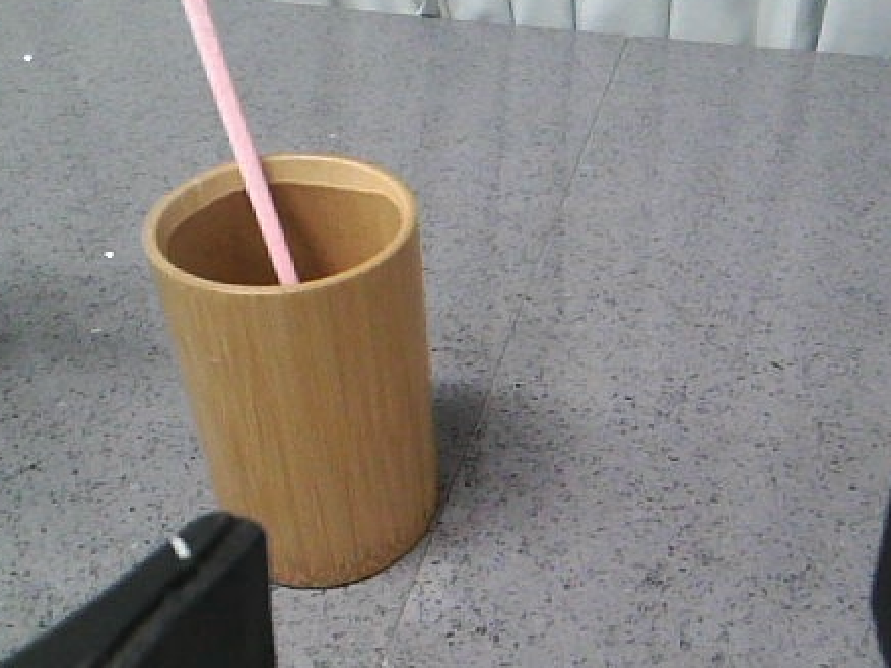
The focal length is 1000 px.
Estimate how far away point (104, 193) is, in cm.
56.8
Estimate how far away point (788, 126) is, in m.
0.640
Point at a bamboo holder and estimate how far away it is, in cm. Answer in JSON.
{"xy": [307, 378], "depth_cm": 30.0}
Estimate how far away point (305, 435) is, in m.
0.313
